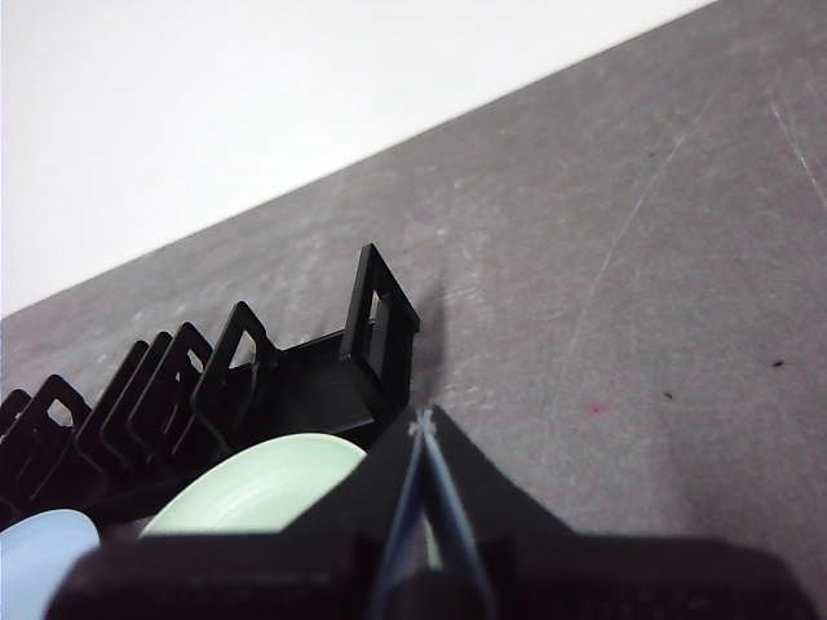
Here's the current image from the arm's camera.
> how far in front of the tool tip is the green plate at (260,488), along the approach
6.0in
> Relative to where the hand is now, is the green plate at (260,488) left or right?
left
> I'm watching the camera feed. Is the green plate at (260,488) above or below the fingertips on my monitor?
below
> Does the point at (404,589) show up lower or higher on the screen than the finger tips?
lower
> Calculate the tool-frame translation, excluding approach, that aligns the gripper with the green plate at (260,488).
left by 3.6in, down by 5.5in
